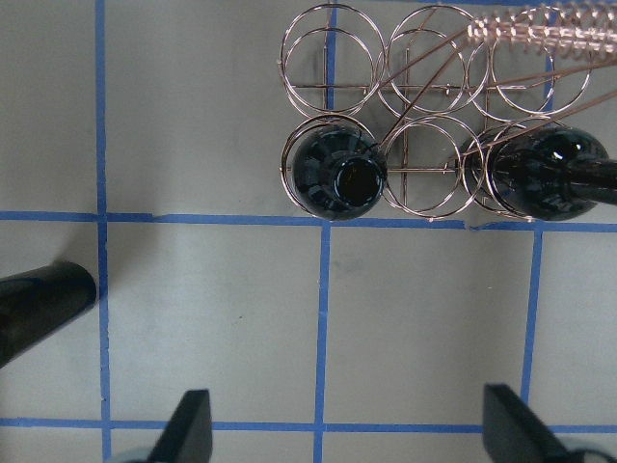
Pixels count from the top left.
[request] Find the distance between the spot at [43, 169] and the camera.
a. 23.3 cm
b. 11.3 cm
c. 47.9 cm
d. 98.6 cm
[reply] c
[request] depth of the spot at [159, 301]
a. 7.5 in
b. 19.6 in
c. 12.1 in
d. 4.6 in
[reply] b
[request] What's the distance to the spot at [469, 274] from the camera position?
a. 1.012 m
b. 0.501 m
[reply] b
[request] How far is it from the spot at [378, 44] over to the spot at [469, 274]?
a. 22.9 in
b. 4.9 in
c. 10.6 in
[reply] c
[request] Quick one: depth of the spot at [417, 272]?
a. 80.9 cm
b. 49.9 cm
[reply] b
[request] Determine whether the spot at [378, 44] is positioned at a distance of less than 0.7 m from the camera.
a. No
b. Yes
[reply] b
